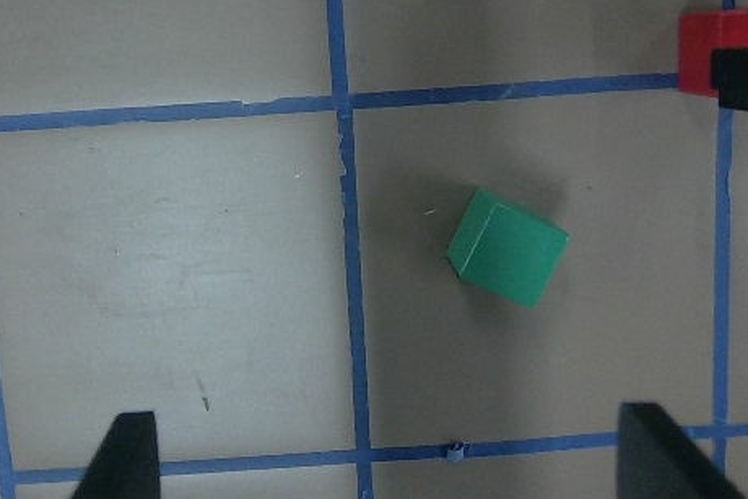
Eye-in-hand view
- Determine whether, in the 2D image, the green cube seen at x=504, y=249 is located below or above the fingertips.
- above
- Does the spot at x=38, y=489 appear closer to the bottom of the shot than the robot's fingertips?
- yes
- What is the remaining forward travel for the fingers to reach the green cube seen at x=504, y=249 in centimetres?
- 27.5 cm
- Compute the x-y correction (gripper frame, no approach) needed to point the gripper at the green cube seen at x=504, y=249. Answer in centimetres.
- 9.3 cm right, 2.7 cm down
